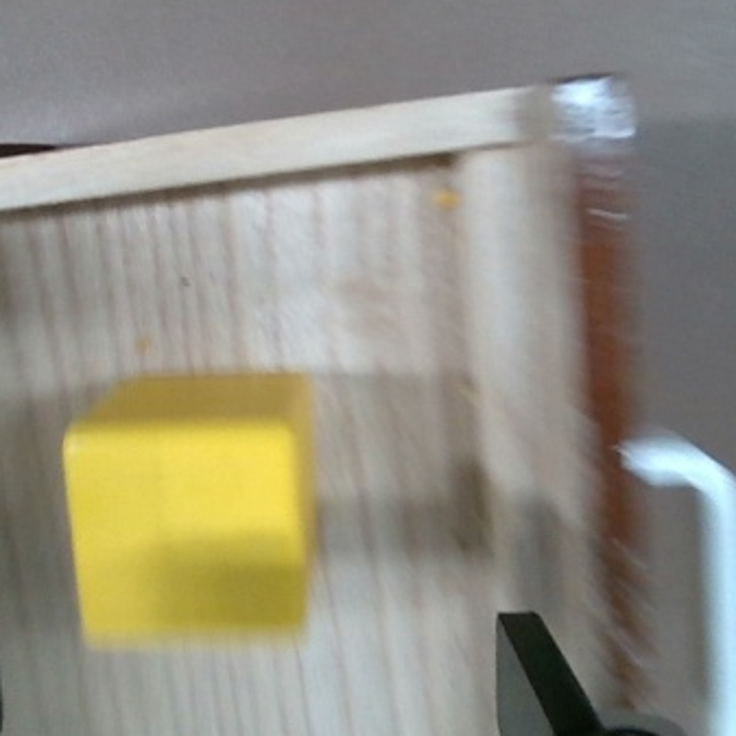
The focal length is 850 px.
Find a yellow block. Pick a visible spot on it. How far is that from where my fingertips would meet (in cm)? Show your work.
Where the fingertips would meet: at (249, 632), depth ≈ 16.4 cm
Yellow block: at (193, 505), depth ≈ 16.9 cm
Ahead = object depth − fingertip depth = 16.9 − 16.4 = 0.5 cm
Right of the fingertips ≈ -1.1 cm
Down from the fingertips ≈ -2.3 cm
Total distance = √(ahead² + right² + down²) = √(0.5² + (-1.1)² + (-2.3)²) = 2.6 cm
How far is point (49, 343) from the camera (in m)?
0.217
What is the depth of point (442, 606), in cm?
21.9
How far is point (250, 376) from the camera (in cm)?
21.0
